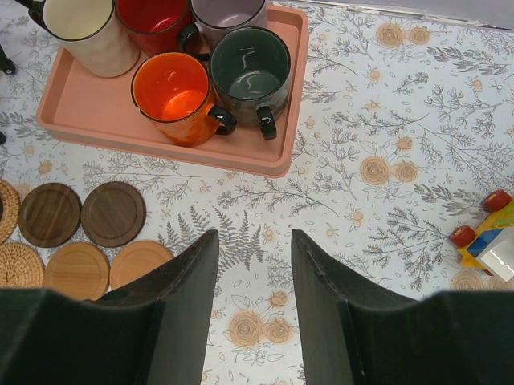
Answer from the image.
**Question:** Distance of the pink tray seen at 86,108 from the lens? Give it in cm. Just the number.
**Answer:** 44.2

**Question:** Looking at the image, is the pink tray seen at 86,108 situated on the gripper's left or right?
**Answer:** left

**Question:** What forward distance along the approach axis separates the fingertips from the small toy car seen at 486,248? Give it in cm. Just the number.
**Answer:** 8.8

